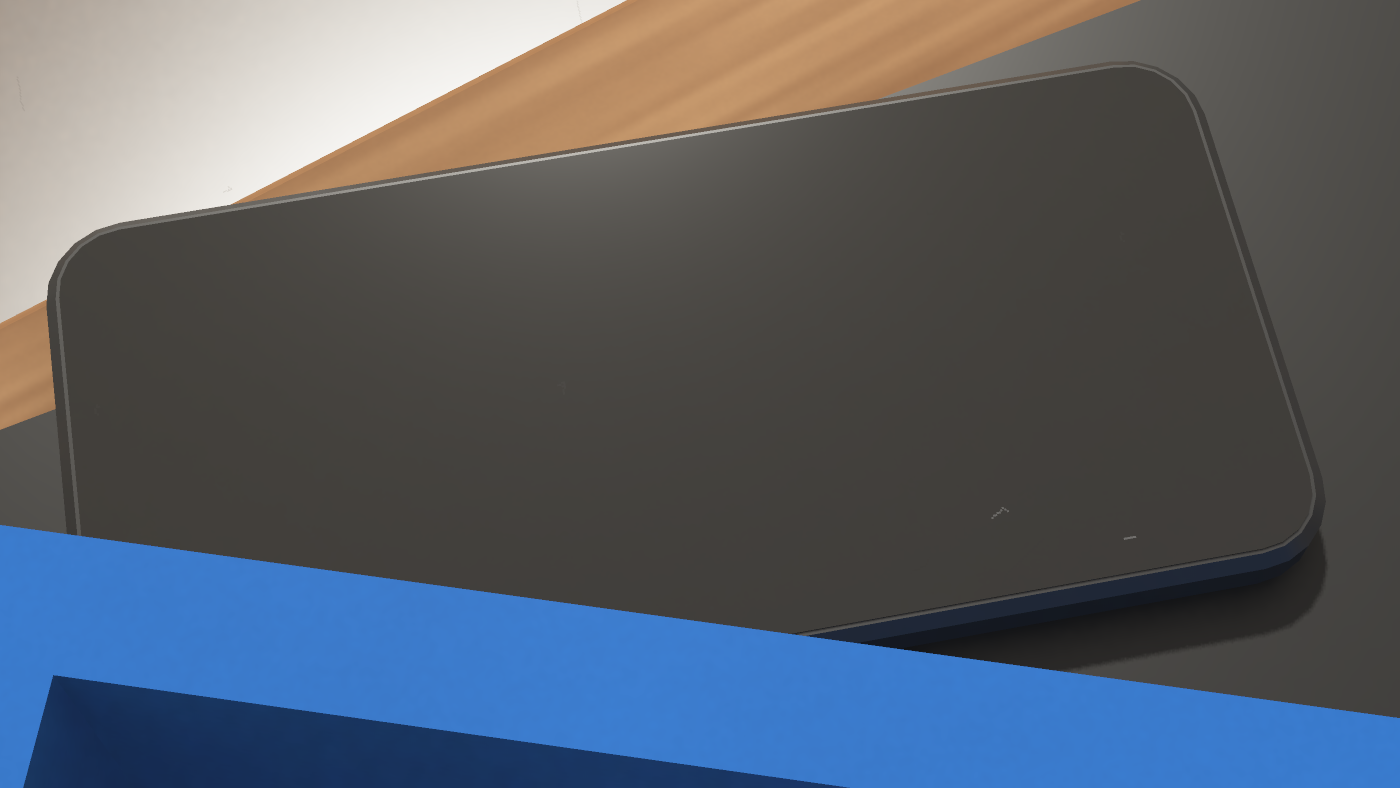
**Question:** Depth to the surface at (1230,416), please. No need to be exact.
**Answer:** 31 centimetres

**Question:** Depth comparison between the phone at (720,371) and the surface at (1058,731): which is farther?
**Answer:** the phone at (720,371)

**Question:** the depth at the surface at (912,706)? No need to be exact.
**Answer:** 17 centimetres

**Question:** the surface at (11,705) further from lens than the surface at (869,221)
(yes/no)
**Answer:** no

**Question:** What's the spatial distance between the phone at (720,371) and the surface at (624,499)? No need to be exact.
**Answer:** 2 centimetres

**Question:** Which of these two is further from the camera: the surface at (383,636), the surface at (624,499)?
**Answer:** the surface at (624,499)

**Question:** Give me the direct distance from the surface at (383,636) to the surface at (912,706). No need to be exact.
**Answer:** 4 centimetres

